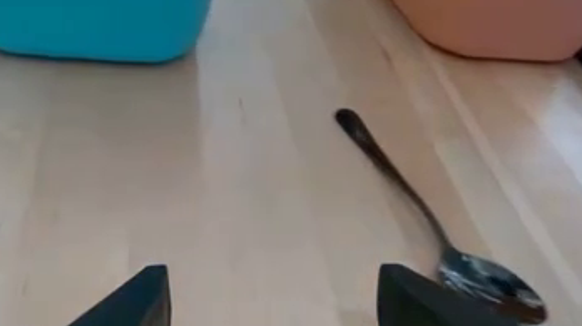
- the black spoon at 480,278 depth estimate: 264 millimeters
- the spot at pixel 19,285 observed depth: 208 millimeters
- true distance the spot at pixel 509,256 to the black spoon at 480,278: 42 millimeters
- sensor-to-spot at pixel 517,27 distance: 442 millimeters
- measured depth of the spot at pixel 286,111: 347 millimeters
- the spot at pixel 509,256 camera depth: 298 millimeters
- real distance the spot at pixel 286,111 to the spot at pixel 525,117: 182 millimeters
